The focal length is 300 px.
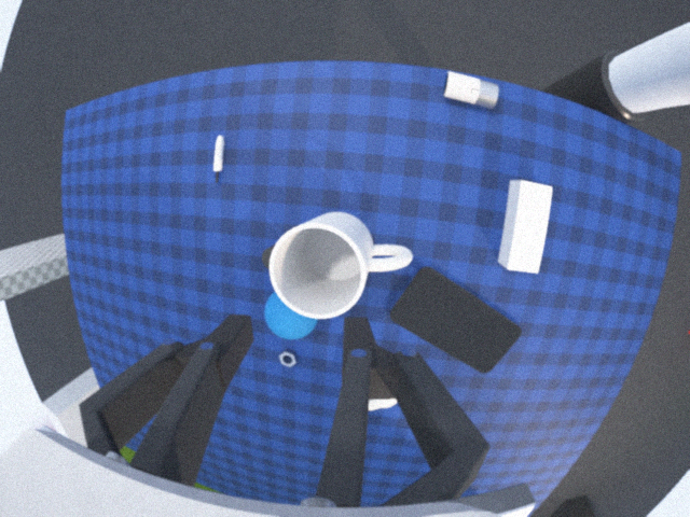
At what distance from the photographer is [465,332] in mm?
307

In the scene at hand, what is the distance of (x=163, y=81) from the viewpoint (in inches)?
11.64

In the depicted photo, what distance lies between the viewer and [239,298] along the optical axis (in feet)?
1.142

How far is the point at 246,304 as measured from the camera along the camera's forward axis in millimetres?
349

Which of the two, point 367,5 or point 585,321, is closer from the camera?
point 585,321

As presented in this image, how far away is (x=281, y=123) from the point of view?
291 millimetres

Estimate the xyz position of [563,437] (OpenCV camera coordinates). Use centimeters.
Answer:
(35.0, 28.8, 33.3)

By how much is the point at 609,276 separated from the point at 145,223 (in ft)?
1.993

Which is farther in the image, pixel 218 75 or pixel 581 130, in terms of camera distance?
pixel 218 75

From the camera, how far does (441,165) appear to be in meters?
0.278

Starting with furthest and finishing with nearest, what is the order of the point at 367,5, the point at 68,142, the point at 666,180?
the point at 367,5
the point at 68,142
the point at 666,180

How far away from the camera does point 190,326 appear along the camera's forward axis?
0.373 meters

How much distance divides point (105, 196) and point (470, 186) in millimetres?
496

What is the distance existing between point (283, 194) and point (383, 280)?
14.0cm

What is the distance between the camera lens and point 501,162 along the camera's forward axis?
0.267 meters

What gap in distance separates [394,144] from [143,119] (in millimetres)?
329

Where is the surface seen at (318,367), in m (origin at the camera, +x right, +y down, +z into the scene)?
(-0.033, 0.135, 0.355)

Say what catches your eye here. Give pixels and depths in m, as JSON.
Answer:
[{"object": "mug", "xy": [329, 264], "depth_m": 0.316}, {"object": "ball", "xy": [287, 319], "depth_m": 0.281}, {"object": "plug", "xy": [219, 156], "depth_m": 0.301}, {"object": "battery", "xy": [470, 89], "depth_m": 0.232}, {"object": "nut", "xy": [289, 353], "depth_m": 0.344}, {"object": "phone", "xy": [454, 320], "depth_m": 0.305}]
